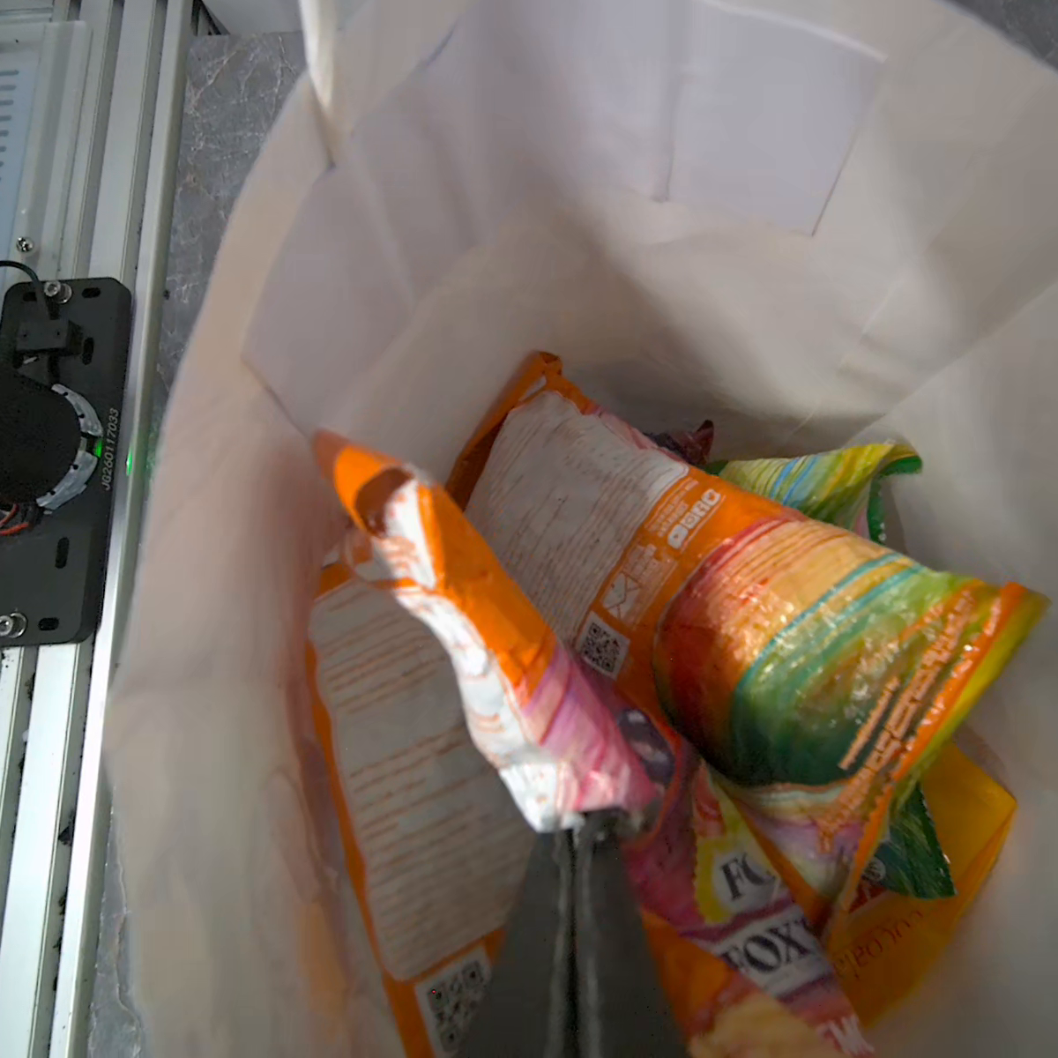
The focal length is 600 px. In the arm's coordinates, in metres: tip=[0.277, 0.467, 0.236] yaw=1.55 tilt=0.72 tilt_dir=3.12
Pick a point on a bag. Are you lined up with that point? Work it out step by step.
Bag: at (823, 233)
Where the gripper would land if lowered straight down: (567, 729)
Gap right in the picture ≈ 0.051 m
Gap up in the picture ≈ 0.104 m
Picture right, in the arm's axes = (cos(yaw), sin(yaw)) = (cos(1.55), sin(1.55)) = (0.021, 1.000)
Picture up, in the arm's axes = (-sin(yaw), cos(yaw)) = (-1.000, 0.021)
Move = gap right × picture right + gap up × picture up = 0.051 × (0.021, 1.000) + 0.104 × (-1.000, 0.021) = (-0.103, 0.053) m
Goal = tip + move = (0.277, 0.467) + (-0.103, 0.053) = (0.174, 0.520) m
Length of the move = √((-0.103)² + 0.053²) = 0.116 m
Lined up (within 0.02 m)? 0.116 ≥ 0.02, so no
